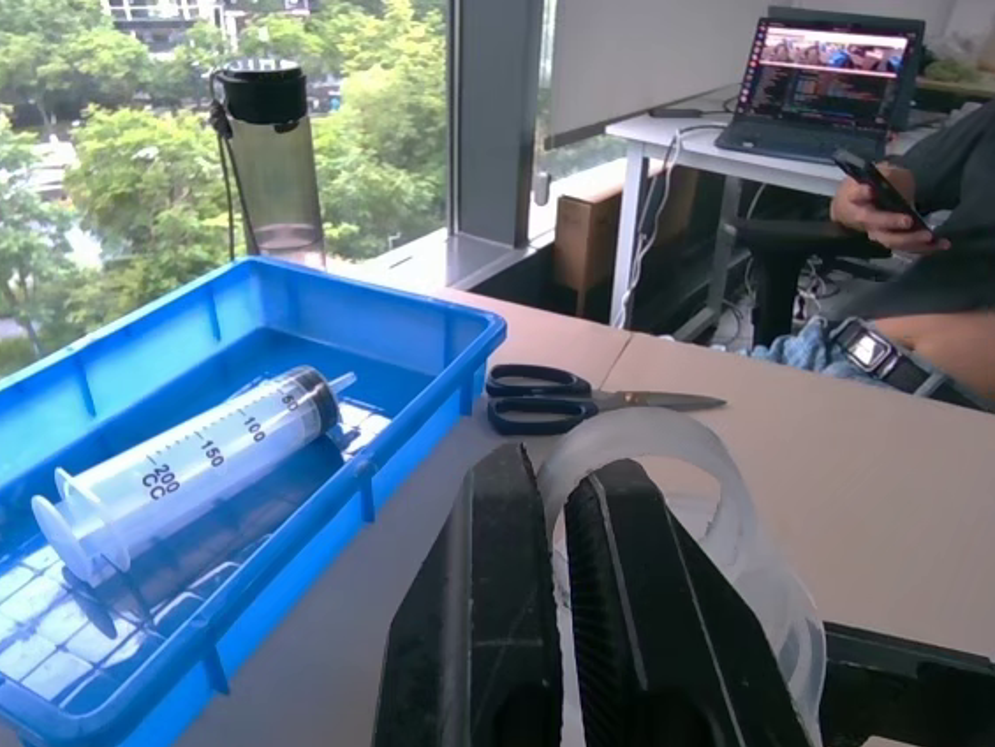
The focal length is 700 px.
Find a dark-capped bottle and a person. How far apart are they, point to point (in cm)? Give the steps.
Dark-capped bottle: at (268, 161), depth: about 55.6 cm
Person: at (957, 210), depth: about 91.5 cm
Gap across the image: about 80.5 cm
Depth gap = 91.5 - 55.6 = 35.9 cm
Total distance = sqrt(gap across the image^2 + depth gap^2) = sqrt(80.5^2 + 35.9^2) = 88.1 cm
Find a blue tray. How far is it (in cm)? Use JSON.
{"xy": [25, 441], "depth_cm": 40.9}
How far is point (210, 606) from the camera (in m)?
0.281
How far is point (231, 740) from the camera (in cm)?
28.9
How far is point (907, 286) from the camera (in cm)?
92.9
